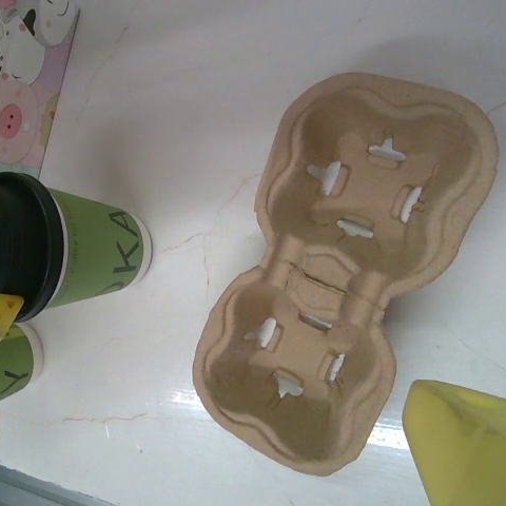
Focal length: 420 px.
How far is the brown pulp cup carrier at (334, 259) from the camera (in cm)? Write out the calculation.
True size: about 21.1 cm
Endpoints: (246, 441), (420, 84)
Size in the image = sqrt((420 - 246)^2 + (441 - 84)^2) = 397 px
Distance from the camera = focal length * true size / size in the image = 420 * 21.1 / 397 = 22.3 cm
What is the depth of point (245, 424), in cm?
24.4
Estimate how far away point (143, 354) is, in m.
0.331
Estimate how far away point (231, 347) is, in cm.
25.6
